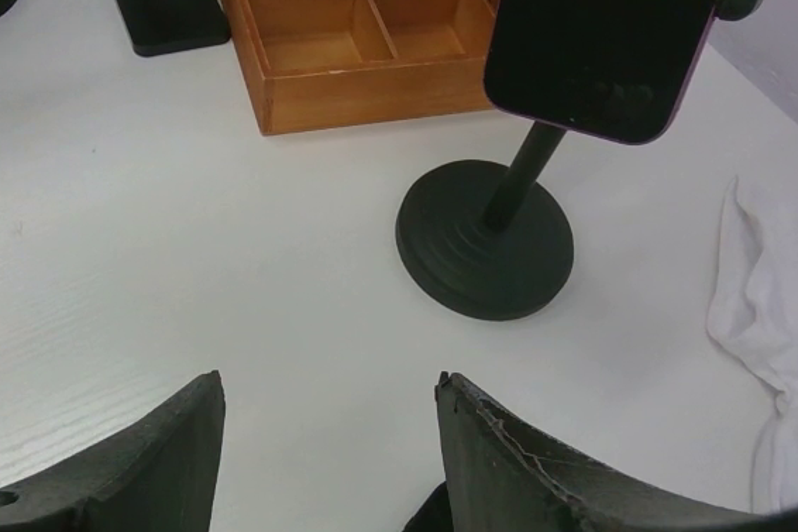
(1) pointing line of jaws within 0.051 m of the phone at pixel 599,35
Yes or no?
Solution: No
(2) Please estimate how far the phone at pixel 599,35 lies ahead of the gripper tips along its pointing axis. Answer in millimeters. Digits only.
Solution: 122
